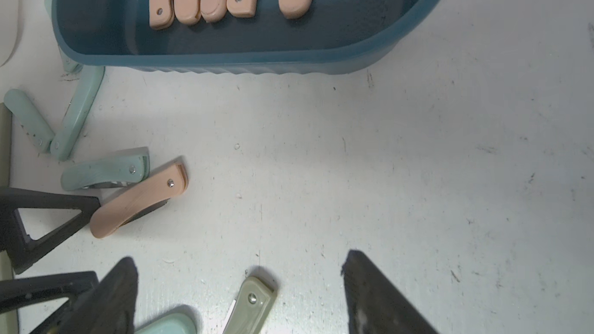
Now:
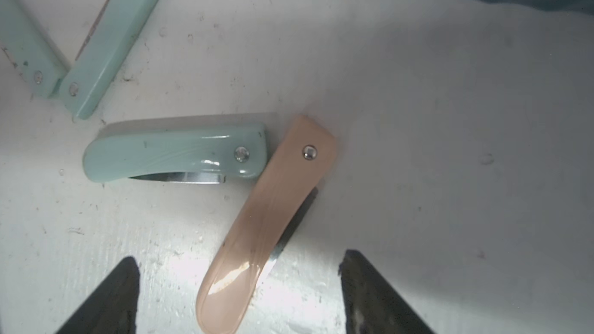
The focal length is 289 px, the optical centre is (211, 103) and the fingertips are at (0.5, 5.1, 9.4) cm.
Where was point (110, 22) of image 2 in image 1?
[73, 106]
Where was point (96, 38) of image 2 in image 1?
[68, 115]
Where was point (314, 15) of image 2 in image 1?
[165, 89]
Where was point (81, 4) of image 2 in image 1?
[62, 99]
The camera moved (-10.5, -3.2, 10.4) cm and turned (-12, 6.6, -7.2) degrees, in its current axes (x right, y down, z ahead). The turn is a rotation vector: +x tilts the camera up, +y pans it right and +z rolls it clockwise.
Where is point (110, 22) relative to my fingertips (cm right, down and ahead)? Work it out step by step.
Match in image 1: (73, 106)
Lens distortion: small
With the camera's turn undone = (73, 106) rotated by (12, -6.6, 7.2) degrees = (30, 21)
Parallax in x = 30 − 110 = -80 px
Pixels from centre = 30 − 211 = -181 px
Depth = (focal length × move right − pixels from centre × move ahead) / parallax = (289 × (-10.5) − (-181) × 10.4) / (-80) = (-3034.5 − (-1882.4)) / (-80) = -1152.1 / (-80) = 14.4 cm
Right of the camera ≈ -5.1 cm
Down from the camera ≈ -3.8 cm
Offset = (right, down, depth) − fingertips = (-5.1, -3.8, 14.4) − (0.5, 5.1, 9.4) = (-5.6, -8.9, 5.0) cm
Between the fingers? no
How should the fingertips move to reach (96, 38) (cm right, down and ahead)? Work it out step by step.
Match in image 1: (68, 115)
Lens distortion: small
With the camera's turn undone = (68, 115) rotated by (12, -6.6, 7.2) degrees = (24, 31)
Parallax in x = 24 − 96 = -72 px
Pixels from centre = 24 − 211 = -187 px
Depth = (focal length × move right − pixels from centre × move ahead) / parallax = (289 × (-10.5) − (-187) × 10.4) / (-72) = (-3034.5 − (-1944.8)) / (-72) = -1089.7 / (-72) = 15.1 cm
Right of the camera ≈ -6.0 cm
Down from the camera ≈ -3.2 cm
Offset = (right, down, depth) − fingertips = (-6.0, -3.2, 15.1) − (0.5, 5.1, 9.4) = (-6.5, -8.3, 5.7) cm
Between the fingers? no
